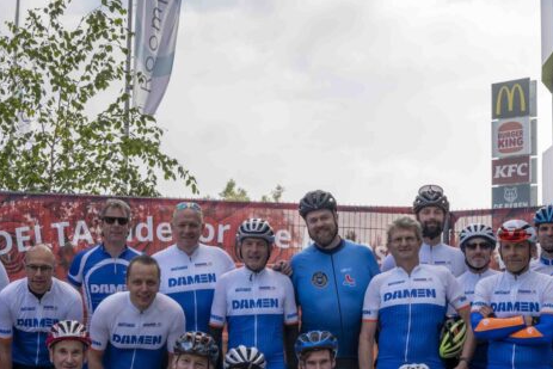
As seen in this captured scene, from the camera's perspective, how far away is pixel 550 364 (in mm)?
5654

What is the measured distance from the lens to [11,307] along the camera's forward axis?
20.1 feet

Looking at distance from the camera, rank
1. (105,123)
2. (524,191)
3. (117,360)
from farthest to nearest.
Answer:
(524,191) > (105,123) > (117,360)

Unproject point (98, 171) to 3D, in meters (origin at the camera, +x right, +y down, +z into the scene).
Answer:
(-3.12, -0.22, 13.39)

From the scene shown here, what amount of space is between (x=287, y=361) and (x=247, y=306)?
753mm

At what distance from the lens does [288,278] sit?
6.41m

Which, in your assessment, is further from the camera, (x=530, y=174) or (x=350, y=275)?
(x=530, y=174)

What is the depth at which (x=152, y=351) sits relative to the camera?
6061 millimetres

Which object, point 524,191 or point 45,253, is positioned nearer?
point 45,253

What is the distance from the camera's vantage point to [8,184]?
13.3m

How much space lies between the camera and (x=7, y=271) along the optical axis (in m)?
7.89

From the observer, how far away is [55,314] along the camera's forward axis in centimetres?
617

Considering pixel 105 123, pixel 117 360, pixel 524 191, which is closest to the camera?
pixel 117 360

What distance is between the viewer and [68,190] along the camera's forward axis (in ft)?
44.4

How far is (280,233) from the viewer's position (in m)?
8.25

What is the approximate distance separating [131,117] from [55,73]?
5.07 ft

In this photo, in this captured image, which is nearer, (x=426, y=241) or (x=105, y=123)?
(x=426, y=241)

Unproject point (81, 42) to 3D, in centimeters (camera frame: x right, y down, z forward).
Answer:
(-349, -252, 1390)

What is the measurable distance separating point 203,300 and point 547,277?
109 inches

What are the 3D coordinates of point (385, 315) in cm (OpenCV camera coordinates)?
(88, 107, 621)

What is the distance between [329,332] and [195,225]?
155 centimetres

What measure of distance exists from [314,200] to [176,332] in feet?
5.28

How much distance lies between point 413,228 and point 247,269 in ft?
4.55
